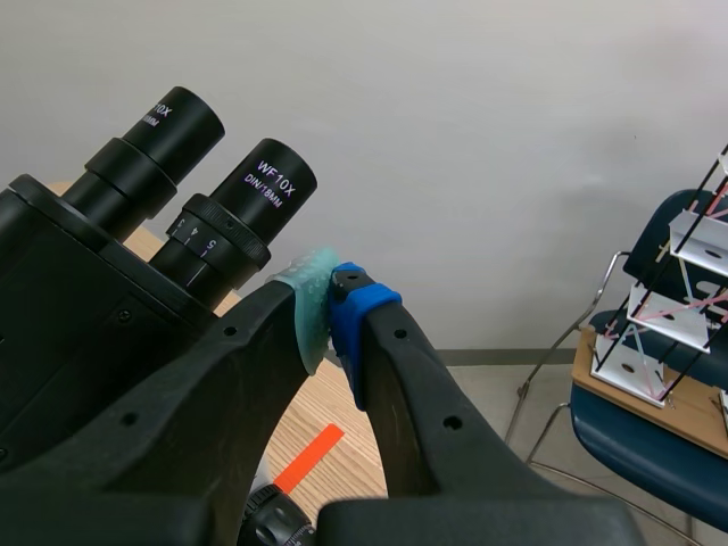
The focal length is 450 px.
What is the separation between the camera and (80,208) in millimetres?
160

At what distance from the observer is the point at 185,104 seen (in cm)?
18.3

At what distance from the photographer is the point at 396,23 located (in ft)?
2.832

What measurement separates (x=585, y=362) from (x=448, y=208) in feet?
1.604

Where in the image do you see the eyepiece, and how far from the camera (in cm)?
(270, 181), 15.9 cm

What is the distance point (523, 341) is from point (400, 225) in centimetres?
62.5

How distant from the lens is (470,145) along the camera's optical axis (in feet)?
3.400

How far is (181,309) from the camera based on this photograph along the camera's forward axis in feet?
0.459

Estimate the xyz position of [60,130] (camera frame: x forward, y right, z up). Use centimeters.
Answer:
(96.1, -68.0, 30.8)

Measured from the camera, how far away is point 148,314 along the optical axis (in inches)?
5.40

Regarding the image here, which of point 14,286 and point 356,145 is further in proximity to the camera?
point 356,145

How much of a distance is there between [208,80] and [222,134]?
826 mm

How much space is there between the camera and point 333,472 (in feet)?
1.467

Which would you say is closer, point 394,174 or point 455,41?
point 455,41

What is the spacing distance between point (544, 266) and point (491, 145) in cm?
43.8

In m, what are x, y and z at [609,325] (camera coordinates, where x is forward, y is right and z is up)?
(1.062, 0.572, -0.133)

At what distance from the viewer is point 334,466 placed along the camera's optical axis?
45.3cm

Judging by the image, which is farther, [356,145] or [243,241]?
[356,145]
